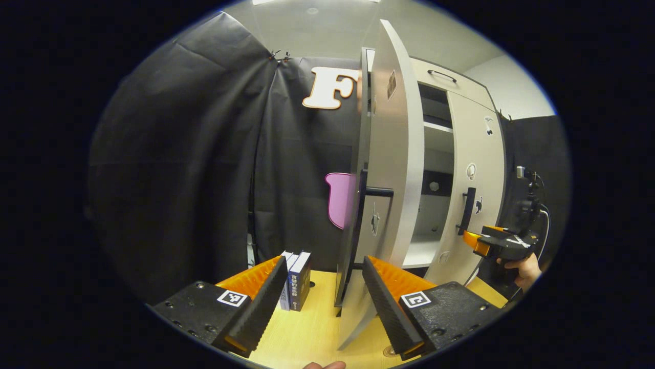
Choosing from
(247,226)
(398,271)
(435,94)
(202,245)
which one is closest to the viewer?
(398,271)

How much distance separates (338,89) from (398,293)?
2.686 ft

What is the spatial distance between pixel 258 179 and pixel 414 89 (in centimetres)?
66.6

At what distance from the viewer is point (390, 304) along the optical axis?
0.209ft

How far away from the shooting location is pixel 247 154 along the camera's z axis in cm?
58.9

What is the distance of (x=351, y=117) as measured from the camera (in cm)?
65.8

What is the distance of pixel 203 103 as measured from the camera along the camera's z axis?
33.0cm

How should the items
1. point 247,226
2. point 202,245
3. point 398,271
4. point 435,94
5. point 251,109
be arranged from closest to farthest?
point 398,271 < point 435,94 < point 202,245 < point 251,109 < point 247,226

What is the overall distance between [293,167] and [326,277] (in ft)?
2.087

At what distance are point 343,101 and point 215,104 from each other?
1.769 feet

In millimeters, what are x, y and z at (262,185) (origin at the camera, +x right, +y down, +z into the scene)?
(-275, -9, 661)

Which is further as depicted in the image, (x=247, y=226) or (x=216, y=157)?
(x=247, y=226)

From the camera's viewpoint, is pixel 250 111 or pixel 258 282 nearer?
pixel 258 282

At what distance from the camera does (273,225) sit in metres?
0.687

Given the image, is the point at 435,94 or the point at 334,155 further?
the point at 334,155

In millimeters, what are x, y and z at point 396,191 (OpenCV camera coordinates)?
(61, 5, 134)

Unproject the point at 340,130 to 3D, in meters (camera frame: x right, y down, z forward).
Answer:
(0.058, -0.276, 0.669)

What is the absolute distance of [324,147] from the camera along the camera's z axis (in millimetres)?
682

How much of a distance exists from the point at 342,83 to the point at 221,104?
54.9cm

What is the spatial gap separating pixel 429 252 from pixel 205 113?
90.2 centimetres

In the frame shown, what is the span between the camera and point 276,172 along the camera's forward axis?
0.683m

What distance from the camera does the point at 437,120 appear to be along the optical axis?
0.565m

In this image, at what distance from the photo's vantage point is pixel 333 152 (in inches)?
26.86
